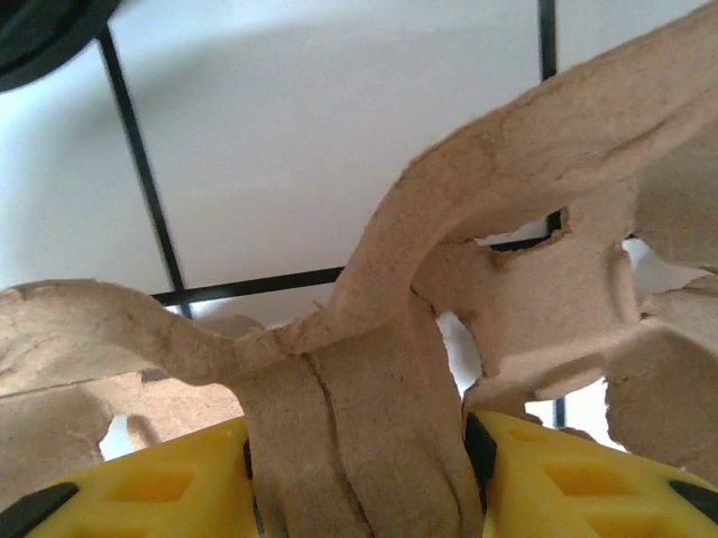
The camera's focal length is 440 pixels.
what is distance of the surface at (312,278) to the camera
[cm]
About 11.8 centimetres.

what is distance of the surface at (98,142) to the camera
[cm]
About 10.8 centimetres.

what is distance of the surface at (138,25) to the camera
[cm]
About 10.0 centimetres.

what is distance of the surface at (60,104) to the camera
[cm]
About 10.6 centimetres.

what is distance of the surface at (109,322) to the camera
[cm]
About 7.4 centimetres.

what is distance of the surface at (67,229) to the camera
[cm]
About 11.5 centimetres.

